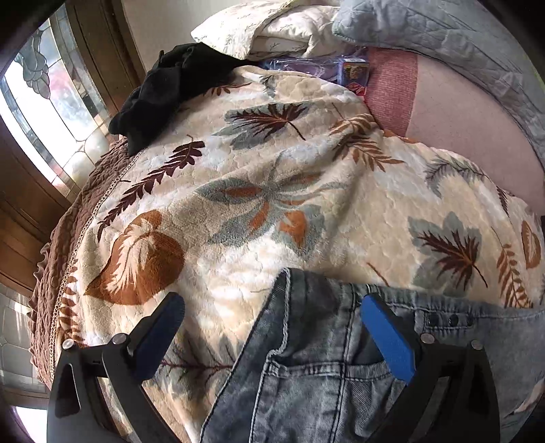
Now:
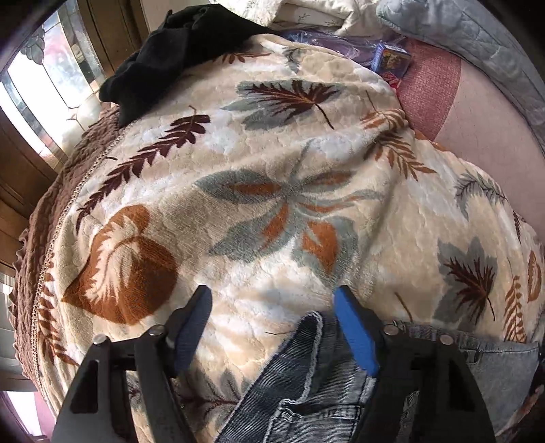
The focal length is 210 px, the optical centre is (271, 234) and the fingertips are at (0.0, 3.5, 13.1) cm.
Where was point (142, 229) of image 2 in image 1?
[156, 226]
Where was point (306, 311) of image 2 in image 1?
[279, 270]
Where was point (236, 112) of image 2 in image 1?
[225, 136]
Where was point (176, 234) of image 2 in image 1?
[182, 229]
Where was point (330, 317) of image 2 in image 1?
[297, 270]
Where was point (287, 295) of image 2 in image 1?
[267, 264]
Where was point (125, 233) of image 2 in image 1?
[142, 230]
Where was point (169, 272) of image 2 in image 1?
[177, 258]
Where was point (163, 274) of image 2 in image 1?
[172, 259]
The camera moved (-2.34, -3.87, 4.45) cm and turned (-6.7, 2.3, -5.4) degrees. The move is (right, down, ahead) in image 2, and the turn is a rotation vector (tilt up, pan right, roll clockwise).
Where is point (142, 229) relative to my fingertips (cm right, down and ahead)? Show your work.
Match in image 1: (156, 226)
Lens distortion: large, but it has little effect on this depth
Corrected for the turn = (156, 226) rotated by (6.7, -2.3, 5.4) degrees = (145, 189)
Disparity in y = 189 − 229 = -40 px
Pixels from centre = 189 − 234 = -45 px
Depth = (focal length × move down − pixels from centre × move ahead) / disparity = (210 × (-3.87) − (-45) × 4.45) / (-40) = (-812.7 − (-200.25)) / (-40) = -612.45 / (-40) = 15.3 cm
Right of the camera ≈ -10.9 cm
Down from the camera ≈ -0.5 cm
Offset = (right, down, depth) − fingertips = (-10.9, -0.5, 15.3) − (0.0, 3.5, 13.1) = (-10.9, -4.0, 2.2) cm
Would the fingertips close on that exact spot? no
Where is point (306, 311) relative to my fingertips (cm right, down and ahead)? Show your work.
Match in image 1: (279, 270)
Lens distortion: small
Corrected for the turn = (279, 270) rotated by (6.7, -2.3, 5.4) degrees = (268, 245)
Disparity in y = 245 − 311 = -66 px
Pixels from centre = 245 − 234 = 11 px
Depth = (focal length × move down − pixels from centre × move ahead) / disparity = (210 × (-3.87) − 11 × 4.45) / (-66) = (-812.7 − 48.95) / (-66) = -861.65 / (-66) = 13.1 cm
Right of the camera ≈ 2.3 cm
Down from the camera ≈ 5.1 cm
Offset = (right, down, depth) − fingertips = (2.3, 5.1, 13.1) − (0.0, 3.5, 13.1) = (2.3, 1.6, 0.0) cm
Would the fingertips close on that exact spot? maybe
